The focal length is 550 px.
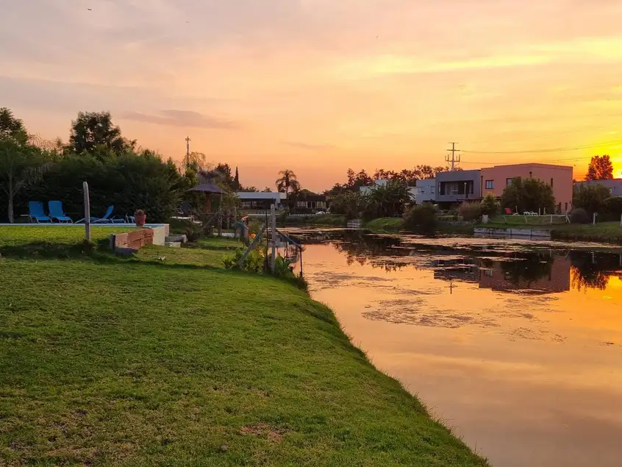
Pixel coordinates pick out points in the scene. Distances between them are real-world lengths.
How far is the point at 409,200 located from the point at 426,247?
37312mm

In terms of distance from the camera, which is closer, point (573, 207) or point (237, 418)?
point (237, 418)

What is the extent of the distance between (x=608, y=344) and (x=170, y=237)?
15.5m

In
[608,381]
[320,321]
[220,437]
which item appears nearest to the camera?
[220,437]

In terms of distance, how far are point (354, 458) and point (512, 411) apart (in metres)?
3.58

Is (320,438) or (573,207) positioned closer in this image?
(320,438)

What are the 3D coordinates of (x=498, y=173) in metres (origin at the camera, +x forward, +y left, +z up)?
(68.19, -23.67, 7.62)

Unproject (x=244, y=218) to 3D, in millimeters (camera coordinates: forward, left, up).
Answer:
(31309, 3773, 830)

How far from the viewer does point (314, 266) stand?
24.0m

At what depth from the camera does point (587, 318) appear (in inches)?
527

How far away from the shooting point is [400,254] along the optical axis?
30.2 m

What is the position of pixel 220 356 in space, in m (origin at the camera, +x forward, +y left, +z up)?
(6.96, 1.15, -1.56)

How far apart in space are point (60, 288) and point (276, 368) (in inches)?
179

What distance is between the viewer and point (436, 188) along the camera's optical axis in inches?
3093

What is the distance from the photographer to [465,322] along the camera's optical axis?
41.3 ft

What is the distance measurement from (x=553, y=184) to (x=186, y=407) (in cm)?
6880

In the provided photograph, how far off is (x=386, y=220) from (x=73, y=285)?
5675 centimetres

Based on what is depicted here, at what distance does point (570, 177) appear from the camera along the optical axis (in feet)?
223

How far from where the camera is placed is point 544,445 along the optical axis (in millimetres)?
6255

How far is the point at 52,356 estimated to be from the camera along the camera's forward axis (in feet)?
21.0

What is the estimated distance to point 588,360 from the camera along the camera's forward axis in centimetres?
970

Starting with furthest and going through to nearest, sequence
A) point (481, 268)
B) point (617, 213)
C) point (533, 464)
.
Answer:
point (617, 213) > point (481, 268) > point (533, 464)

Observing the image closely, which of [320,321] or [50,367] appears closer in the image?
[50,367]
